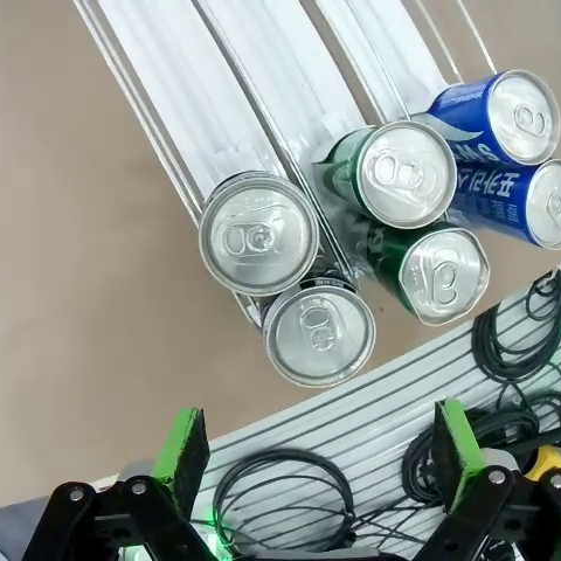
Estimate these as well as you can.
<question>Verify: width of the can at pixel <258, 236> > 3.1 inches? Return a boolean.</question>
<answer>false</answer>
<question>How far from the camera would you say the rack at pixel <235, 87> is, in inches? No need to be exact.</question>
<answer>12 inches</answer>
